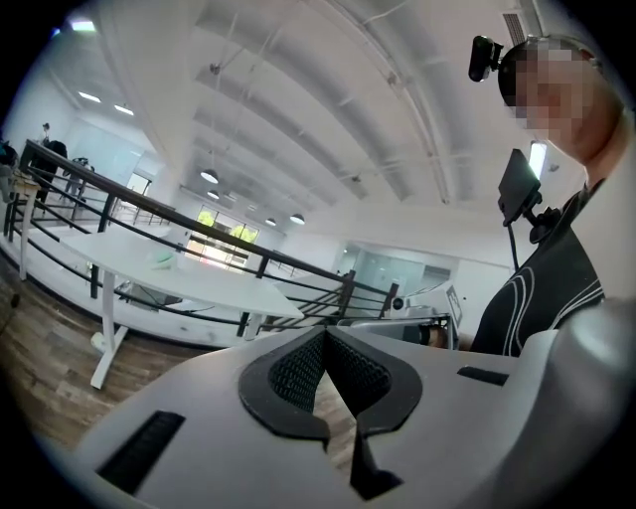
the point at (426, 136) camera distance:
171.9 cm.
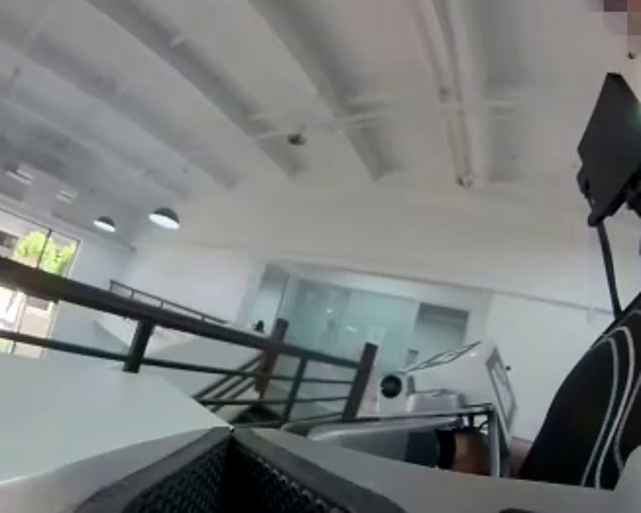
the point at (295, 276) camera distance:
671.1 cm.
